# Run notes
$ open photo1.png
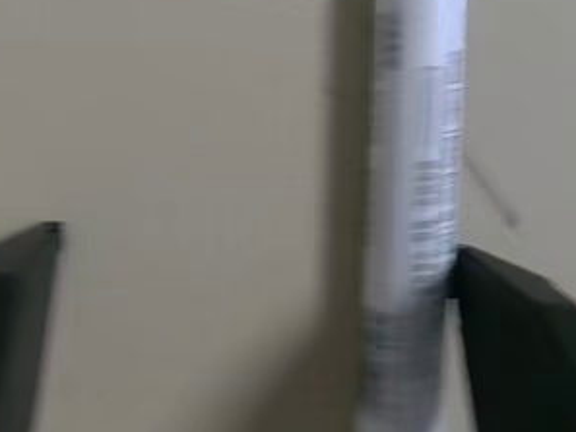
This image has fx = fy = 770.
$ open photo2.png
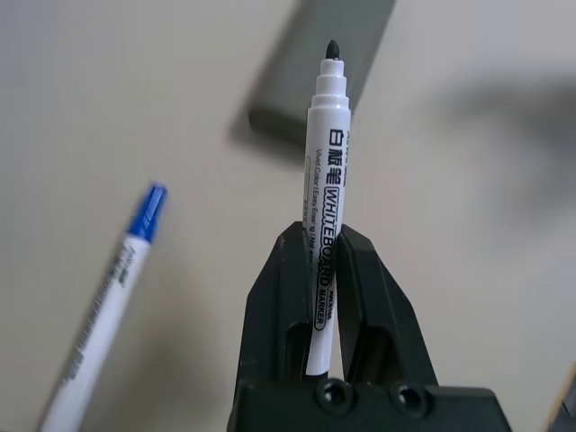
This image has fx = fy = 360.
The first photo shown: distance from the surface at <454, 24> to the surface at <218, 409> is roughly eight centimetres
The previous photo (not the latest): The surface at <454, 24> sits thirteen centimetres from the camera.
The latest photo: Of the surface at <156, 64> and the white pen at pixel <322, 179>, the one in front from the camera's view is the white pen at pixel <322, 179>.
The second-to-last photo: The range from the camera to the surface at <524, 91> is fourteen centimetres.
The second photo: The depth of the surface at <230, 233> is twenty-one centimetres.
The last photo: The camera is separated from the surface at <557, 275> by twenty-three centimetres.
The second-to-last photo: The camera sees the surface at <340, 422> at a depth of fourteen centimetres.
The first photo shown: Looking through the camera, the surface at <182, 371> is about thirteen centimetres away.
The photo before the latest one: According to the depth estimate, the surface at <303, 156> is thirteen centimetres from the camera.
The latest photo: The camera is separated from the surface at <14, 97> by twenty-two centimetres.
